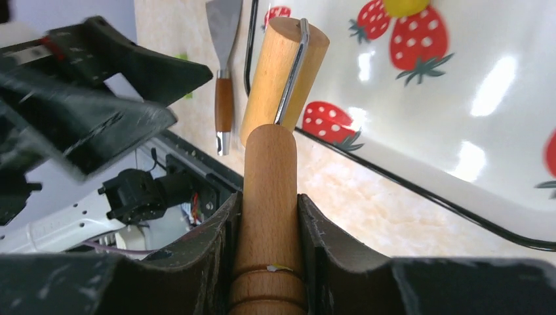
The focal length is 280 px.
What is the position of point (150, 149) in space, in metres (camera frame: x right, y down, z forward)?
(-0.310, -0.023, 0.684)

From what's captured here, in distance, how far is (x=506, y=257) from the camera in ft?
0.712

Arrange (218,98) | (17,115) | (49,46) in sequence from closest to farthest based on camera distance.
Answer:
(17,115) → (49,46) → (218,98)

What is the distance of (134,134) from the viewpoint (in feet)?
0.631

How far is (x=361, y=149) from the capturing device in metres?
0.283

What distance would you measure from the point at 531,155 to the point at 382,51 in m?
0.135

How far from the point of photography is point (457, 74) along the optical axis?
21.2 centimetres

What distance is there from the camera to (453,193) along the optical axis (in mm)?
232

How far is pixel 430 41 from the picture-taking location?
220mm

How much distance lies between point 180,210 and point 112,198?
0.192m

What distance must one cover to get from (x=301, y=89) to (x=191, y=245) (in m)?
0.128

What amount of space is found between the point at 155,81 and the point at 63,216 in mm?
316

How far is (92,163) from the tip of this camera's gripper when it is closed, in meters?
0.139

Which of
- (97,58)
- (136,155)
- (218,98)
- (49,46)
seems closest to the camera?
(49,46)

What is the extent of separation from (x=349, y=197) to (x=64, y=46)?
11.67 inches

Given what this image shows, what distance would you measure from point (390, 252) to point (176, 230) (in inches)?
21.23

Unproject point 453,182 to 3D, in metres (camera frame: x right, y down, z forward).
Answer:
(0.143, 0.019, 0.230)

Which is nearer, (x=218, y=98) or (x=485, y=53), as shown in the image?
(x=485, y=53)

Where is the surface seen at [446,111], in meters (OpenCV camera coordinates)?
(0.133, -0.038, 0.223)

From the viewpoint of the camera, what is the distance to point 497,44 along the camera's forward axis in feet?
0.629

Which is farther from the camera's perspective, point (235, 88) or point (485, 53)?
point (235, 88)

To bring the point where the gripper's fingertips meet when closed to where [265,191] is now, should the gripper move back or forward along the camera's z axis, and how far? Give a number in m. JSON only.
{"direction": "back", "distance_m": 0.026}

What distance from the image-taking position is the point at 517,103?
19.1cm

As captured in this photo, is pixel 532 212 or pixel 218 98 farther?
pixel 218 98

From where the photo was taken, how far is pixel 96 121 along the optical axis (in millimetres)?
188

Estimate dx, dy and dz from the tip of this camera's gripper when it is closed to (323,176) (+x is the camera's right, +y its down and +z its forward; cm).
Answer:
(5.7, 0.0, 18.2)

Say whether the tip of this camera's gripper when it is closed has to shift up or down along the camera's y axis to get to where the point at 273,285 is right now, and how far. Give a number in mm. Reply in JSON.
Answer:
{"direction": "down", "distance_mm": 21}
